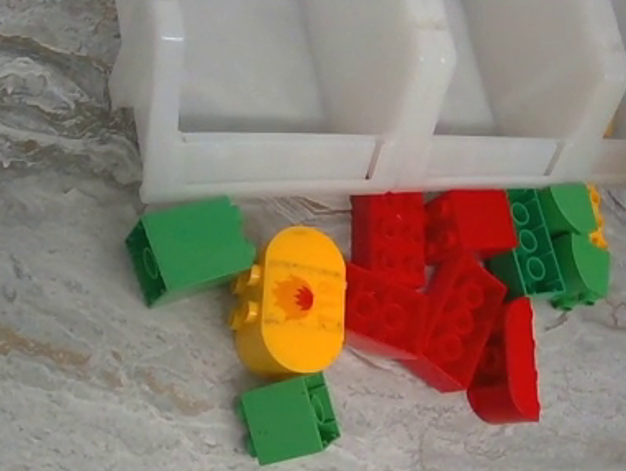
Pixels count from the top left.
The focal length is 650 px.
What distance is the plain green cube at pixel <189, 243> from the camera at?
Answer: 253 mm
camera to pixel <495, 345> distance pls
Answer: 320 mm
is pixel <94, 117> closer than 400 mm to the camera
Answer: yes
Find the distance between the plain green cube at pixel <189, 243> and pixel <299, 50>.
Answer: 143 mm
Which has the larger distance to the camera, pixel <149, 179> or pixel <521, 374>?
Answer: pixel <521, 374>
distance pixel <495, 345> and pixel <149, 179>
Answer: 186 mm
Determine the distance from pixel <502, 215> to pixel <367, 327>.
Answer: 103 mm
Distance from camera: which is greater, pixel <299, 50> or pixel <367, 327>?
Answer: pixel <299, 50>
